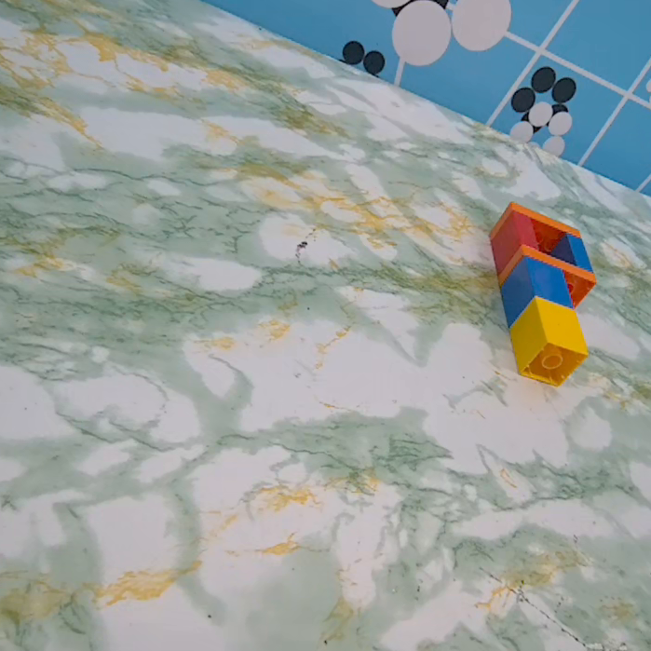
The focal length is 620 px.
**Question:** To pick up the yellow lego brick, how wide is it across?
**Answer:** About 46 mm

